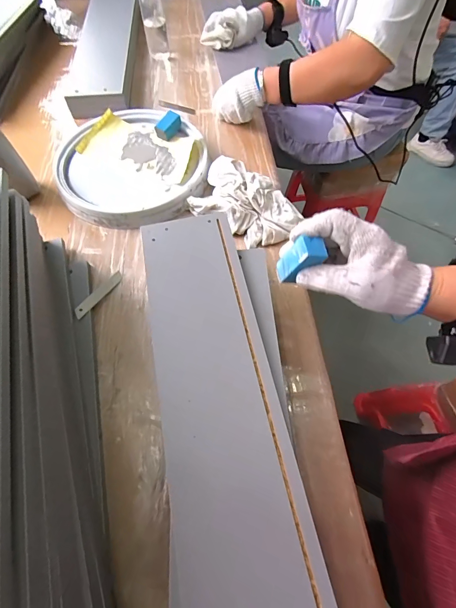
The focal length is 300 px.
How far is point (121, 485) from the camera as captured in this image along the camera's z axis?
14.48 inches

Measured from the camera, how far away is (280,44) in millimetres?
927

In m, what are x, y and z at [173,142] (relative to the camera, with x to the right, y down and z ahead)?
(-0.116, -0.341, 0.636)

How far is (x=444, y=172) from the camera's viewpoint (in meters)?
1.85

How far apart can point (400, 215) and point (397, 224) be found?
0.05 m

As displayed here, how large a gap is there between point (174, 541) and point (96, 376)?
0.24m

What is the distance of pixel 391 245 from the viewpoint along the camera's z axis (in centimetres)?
28.5

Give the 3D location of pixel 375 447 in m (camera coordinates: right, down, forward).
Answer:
(0.413, 0.403, 0.845)

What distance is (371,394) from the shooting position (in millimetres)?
1115

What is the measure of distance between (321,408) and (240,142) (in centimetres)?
57.4

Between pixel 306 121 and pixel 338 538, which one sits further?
pixel 306 121

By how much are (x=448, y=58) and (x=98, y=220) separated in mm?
2017

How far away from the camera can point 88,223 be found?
1.847 ft

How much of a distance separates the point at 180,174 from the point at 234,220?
160mm

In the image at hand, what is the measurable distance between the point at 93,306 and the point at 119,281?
5.8 cm

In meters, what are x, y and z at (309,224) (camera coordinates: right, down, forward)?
(0.079, -0.078, 0.295)

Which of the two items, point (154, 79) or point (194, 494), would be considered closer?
point (194, 494)

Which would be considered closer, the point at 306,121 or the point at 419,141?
the point at 306,121

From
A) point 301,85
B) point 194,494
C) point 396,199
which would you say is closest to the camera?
point 194,494

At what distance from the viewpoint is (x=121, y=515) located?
1.148 ft

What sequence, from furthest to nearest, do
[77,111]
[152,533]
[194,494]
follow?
[77,111] → [152,533] → [194,494]

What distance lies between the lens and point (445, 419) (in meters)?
0.73

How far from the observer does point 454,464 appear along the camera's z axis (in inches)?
17.77
